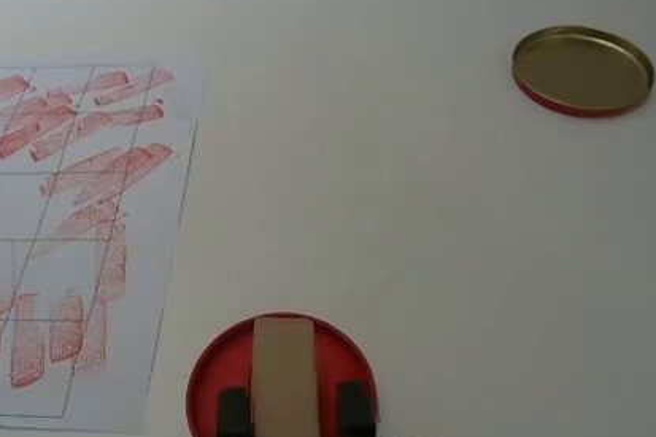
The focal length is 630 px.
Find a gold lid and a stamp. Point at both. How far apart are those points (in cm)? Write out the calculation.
Gold lid: at (582, 69), depth ≈ 30.9 cm
Stamp: at (285, 402), depth ≈ 16.4 cm
Gap in the image plane ≈ 19.8 cm
Depth gap = 30.9 − 16.4 = 14.5 cm
Total distance = √(gap in the image plane² + depth gap²) = √(19.8² + 14.5²) = 24.5 cm
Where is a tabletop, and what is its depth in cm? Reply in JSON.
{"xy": [483, 261], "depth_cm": 25.1}
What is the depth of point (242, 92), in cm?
31.4
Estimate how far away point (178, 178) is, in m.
0.283
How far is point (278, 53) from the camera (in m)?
0.331
